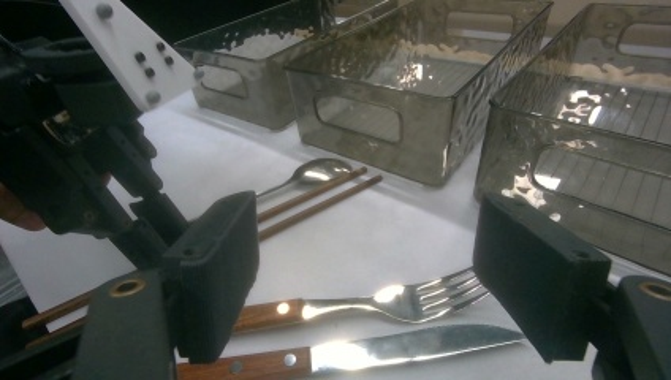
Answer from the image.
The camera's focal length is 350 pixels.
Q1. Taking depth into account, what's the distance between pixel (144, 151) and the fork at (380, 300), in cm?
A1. 17.8 cm or so.

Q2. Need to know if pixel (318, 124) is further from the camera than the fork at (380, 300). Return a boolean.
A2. True

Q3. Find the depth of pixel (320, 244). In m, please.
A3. About 0.238 m from the camera.

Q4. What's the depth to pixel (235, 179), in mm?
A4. It's about 308 mm away.

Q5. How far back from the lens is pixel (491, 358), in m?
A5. 0.169 m.

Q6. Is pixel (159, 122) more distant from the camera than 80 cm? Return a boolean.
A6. False

